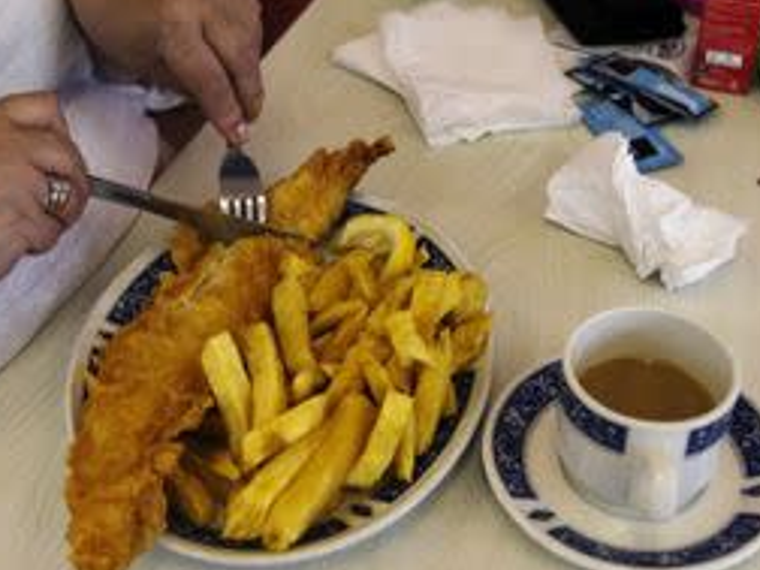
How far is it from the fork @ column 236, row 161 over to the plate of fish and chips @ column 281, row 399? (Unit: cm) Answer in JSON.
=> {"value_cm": 25.2}
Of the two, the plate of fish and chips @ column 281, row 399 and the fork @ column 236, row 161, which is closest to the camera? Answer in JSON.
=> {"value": "plate of fish and chips"}
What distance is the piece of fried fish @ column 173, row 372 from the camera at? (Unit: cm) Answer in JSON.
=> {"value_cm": 87.8}
